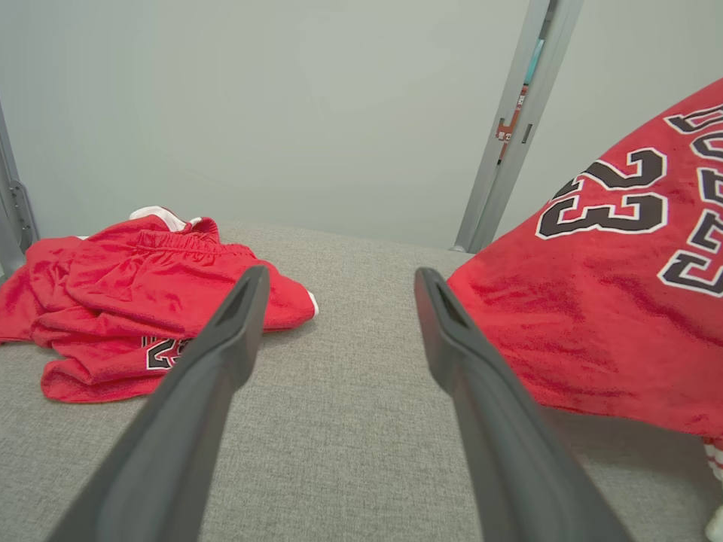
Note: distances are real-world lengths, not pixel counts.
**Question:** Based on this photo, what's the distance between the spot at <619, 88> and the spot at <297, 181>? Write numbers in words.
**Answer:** five hundred eighty-eight millimetres

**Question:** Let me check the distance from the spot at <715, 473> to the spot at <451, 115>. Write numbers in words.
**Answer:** five hundred ninety-two millimetres

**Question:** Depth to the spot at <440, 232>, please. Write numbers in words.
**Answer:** seven hundred eighty-two millimetres

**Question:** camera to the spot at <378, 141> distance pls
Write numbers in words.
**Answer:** six hundred eighty-seven millimetres

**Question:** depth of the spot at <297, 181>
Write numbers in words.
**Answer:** seven hundred twenty-five millimetres

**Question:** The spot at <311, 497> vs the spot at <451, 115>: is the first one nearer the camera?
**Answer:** yes

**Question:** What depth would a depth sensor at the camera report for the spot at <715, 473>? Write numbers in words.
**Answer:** two hundred thirty-five millimetres

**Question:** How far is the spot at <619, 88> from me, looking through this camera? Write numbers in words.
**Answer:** six hundred forty-two millimetres

